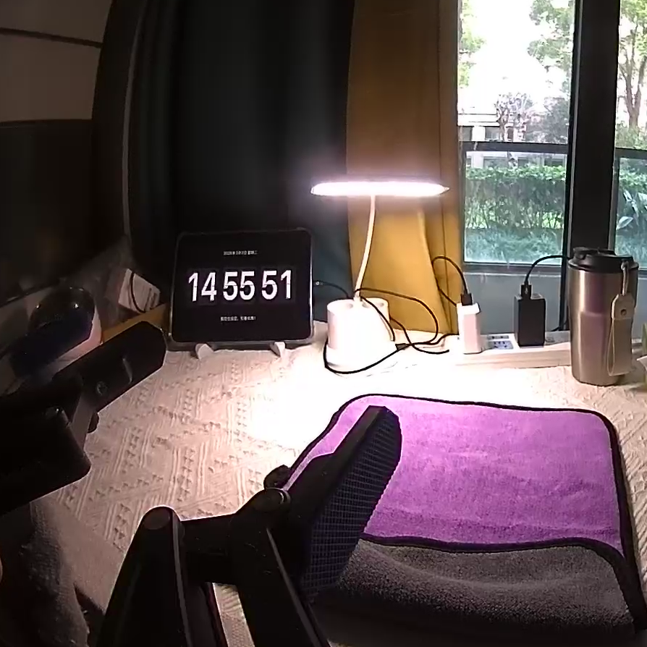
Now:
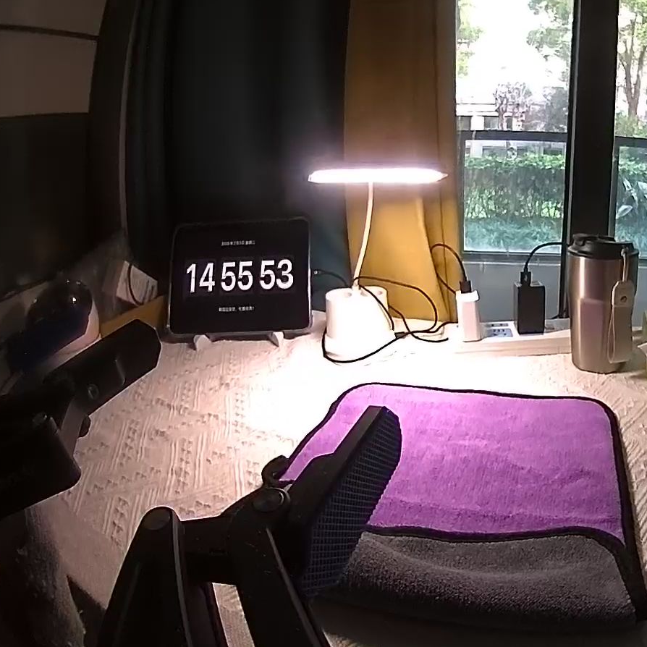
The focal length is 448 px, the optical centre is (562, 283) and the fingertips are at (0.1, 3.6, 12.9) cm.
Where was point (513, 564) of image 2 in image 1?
[513, 574]
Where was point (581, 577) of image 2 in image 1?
[580, 587]
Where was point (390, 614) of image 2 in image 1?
[391, 622]
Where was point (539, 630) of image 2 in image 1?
[538, 639]
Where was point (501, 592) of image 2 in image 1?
[501, 601]
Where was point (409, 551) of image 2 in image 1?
[411, 561]
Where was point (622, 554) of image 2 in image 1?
[620, 564]
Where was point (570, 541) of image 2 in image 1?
[569, 551]
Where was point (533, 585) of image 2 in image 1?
[532, 595]
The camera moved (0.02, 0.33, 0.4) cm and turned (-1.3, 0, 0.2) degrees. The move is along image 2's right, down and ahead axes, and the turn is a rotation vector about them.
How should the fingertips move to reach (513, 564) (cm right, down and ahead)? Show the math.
Same point in image 1: (513, 574)
Lens distortion: too large to triangulate
Depth by eye: about 25.4 cm
Right of the camera: about -3.3 cm
Down from the camera: about 18.7 cm
From the fingertips = (right, down, depth) - fingertips = (-3.3, 18.7, 25.4) - (0.1, 3.6, 12.9) = (-3.4, 15.1, 12.5) cm
Is that point where the fingertips would close? no
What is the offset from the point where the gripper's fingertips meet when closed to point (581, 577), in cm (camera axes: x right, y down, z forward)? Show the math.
Same point in image 1: (580, 587)
Lens distortion: too large to triangulate
Depth by eye: about 23.6 cm
Right of the camera: about 1.2 cm
Down from the camera: about 18.4 cm
From the fingertips = (right, down, depth) - fingertips = (1.2, 18.4, 23.6) - (0.1, 3.6, 12.9) = (1.1, 14.8, 10.7) cm
Is that point where the fingertips would close? no
